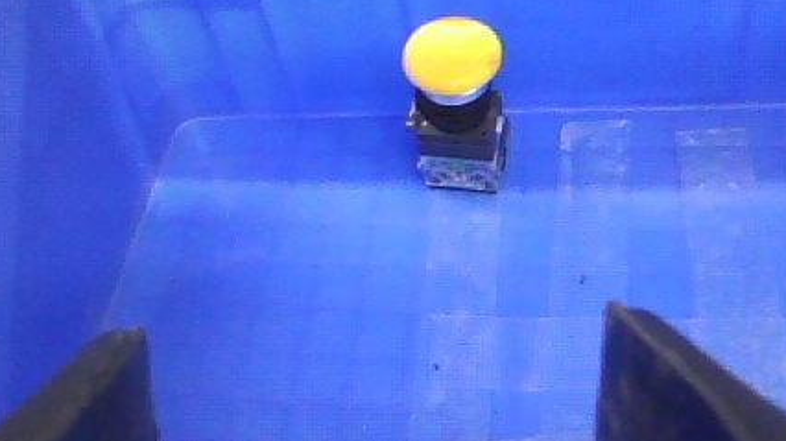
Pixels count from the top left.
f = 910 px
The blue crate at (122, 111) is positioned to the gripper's left.
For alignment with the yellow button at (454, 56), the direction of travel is right.
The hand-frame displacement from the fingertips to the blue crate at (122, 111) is 11.3 cm to the left, 6.5 cm down and 29.7 cm forward.
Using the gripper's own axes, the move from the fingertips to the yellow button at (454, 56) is 3.4 cm to the right, 2.4 cm down and 24.5 cm forward.
